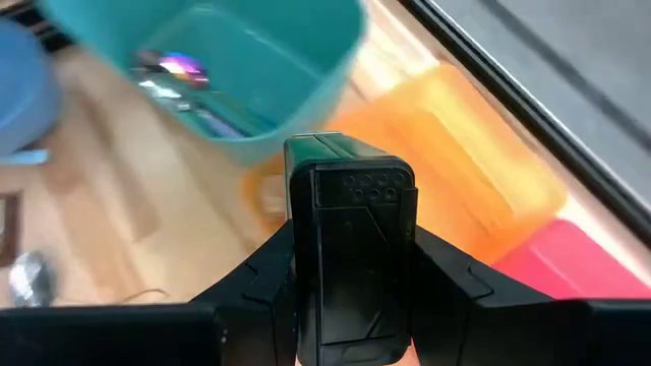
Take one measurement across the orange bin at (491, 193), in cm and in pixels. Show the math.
Actual span ≈ 19.0 cm
Opposite edges: (387, 93), (526, 237)
Span in pixels = sqrt((526 - 387)^2 + (237 - 93)^2) = 200 px
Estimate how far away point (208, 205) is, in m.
0.356
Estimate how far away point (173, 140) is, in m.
0.379
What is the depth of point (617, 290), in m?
0.300
